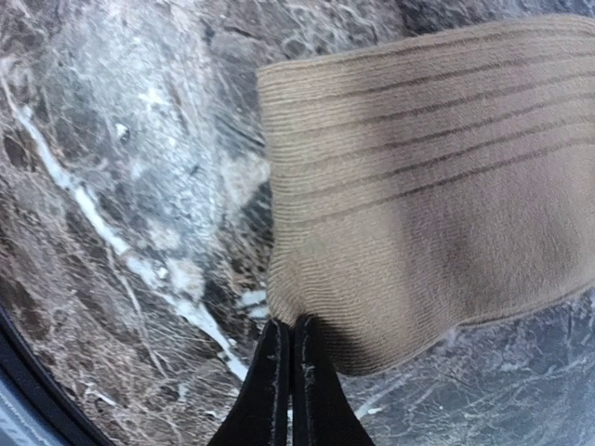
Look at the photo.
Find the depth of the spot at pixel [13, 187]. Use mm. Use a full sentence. In camera coordinates, the spot at pixel [13, 187] has a depth of 80 mm.
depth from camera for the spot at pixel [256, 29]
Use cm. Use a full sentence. The range from the camera to the spot at pixel [256, 29] is 6.6 cm.
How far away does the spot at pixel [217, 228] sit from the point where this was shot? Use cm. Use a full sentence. From the viewpoint of this photo, the spot at pixel [217, 228] is 8.3 cm away.
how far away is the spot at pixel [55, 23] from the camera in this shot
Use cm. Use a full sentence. In camera coordinates, the spot at pixel [55, 23] has a depth of 6.3 cm.
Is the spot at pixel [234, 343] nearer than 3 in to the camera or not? no
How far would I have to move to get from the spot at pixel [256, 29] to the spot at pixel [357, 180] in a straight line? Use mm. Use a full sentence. The distance separating the spot at pixel [256, 29] and the spot at pixel [357, 180] is roughly 44 mm.
